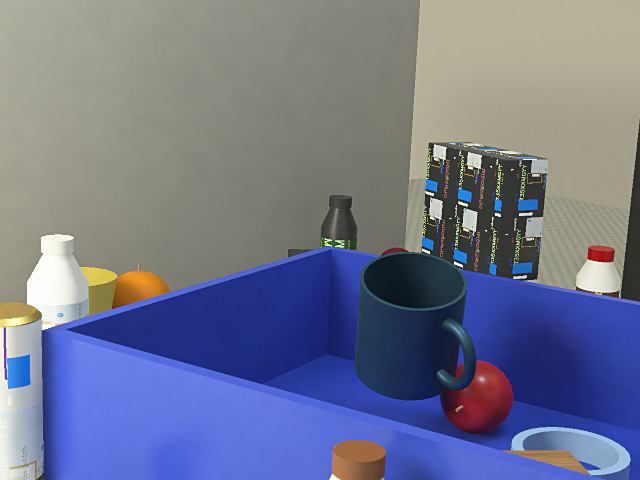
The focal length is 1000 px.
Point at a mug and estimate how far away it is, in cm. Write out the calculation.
Position in the image: (412, 336)
Endpoints: (416, 252), (416, 399)
Apparent span = 399 − 252 = 147 px
True span ≈ 12.7 cm
Distance from the camera = focal length × true span ÷ apparent span = 1000 × 12.7 ÷ 147 = 86.4 cm
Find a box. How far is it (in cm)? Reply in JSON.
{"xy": [484, 209], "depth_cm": 118.1}
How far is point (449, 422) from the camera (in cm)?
91.6
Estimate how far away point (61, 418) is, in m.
0.755
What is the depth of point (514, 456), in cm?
56.4
